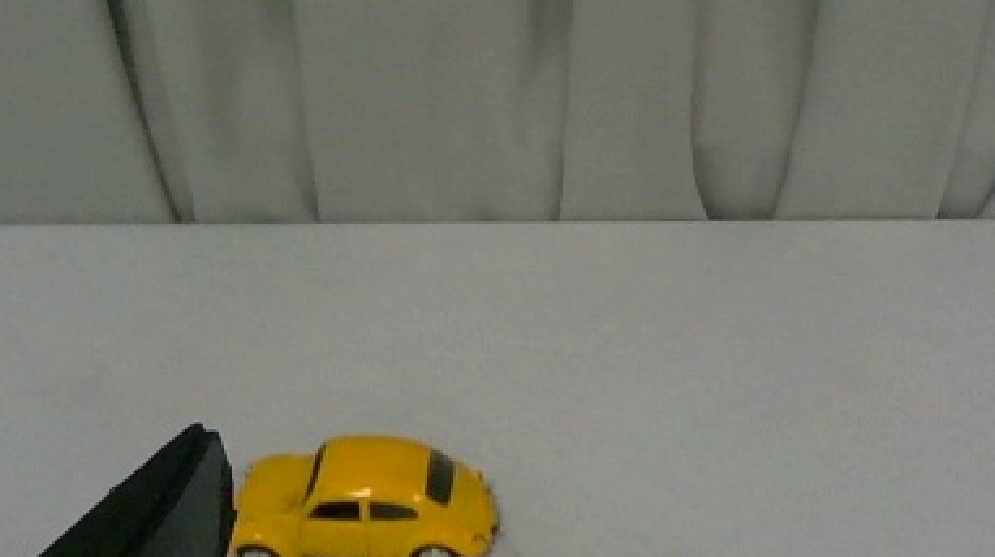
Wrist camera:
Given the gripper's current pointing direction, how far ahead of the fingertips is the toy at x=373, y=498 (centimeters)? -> 19.0 cm
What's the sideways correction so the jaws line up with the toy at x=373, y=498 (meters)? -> left: 0.059 m
